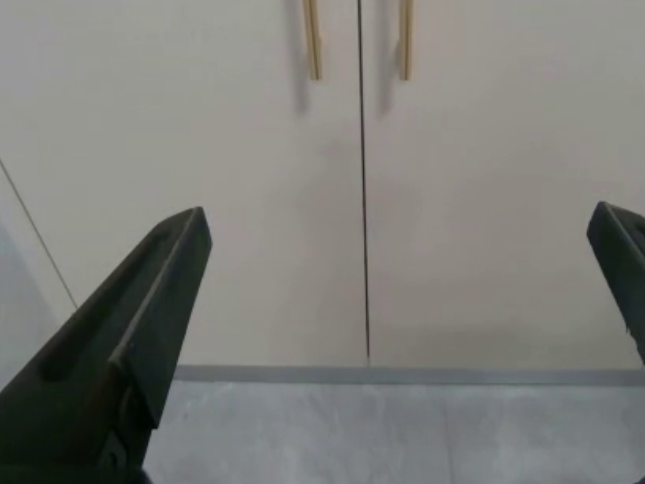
(1) Tell me how far into the scene the cabinet doors located at (524, 144) sits, measured from the camera.
Solution: Approximately 0.518 m.
(2) Pixel (445, 301) is how far from the camera?
Solution: Depth: 0.672 m.
(3) what's the real distance the cabinet doors located at (524, 144) to pixel (548, 328)
Solution: Roughly 0.297 m in a straight line.
(4) What depth would a depth sensor at the camera report for pixel (521, 63)?
Solution: 0.467 m or so.
(5) From this vantage point, how far off is pixel (13, 253)?
Solution: 0.668 m from the camera.
(6) Can you tell if pixel (319, 175) is more than 0.9 m away from the camera?
Solution: Nope
(7) How far is pixel (319, 175) from pixel (13, 253)?
Solution: Straight line: 0.404 m.
(8) Estimate the real-world distance between pixel (521, 63) and pixel (445, 301).
Solution: 0.321 m
